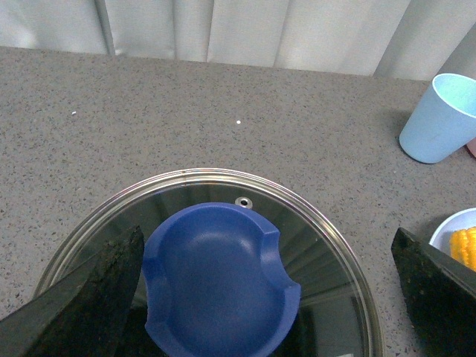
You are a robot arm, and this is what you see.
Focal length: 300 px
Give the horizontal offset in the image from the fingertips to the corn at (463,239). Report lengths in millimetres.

Around 187 millimetres right.

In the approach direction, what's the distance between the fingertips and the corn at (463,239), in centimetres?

Close to 11.8 centimetres.

